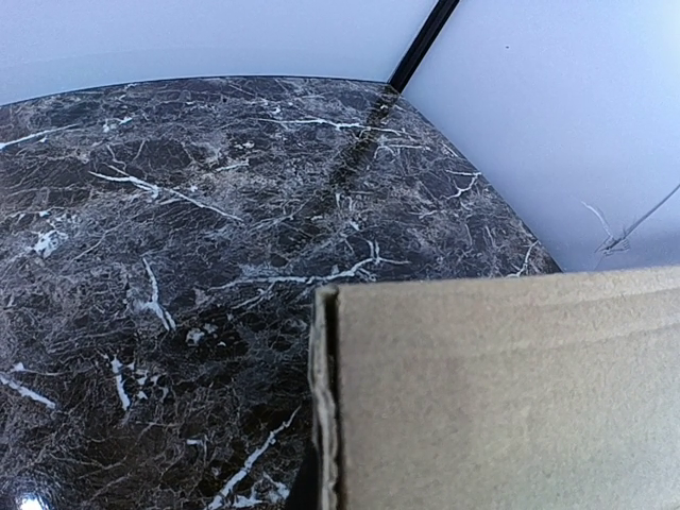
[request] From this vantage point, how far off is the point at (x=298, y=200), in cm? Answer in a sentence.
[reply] The point at (x=298, y=200) appears at a camera distance of 40.4 cm.
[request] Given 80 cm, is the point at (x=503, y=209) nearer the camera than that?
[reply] yes
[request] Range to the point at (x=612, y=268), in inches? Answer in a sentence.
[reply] The camera sees the point at (x=612, y=268) at a depth of 22.6 in.
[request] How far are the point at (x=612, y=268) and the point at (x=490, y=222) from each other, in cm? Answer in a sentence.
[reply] The direct distance between the point at (x=612, y=268) and the point at (x=490, y=222) works out to 30.6 cm.
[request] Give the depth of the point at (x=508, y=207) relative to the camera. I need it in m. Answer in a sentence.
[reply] From the viewpoint of this photo, the point at (x=508, y=207) is 0.632 m away.
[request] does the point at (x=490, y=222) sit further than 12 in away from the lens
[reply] yes
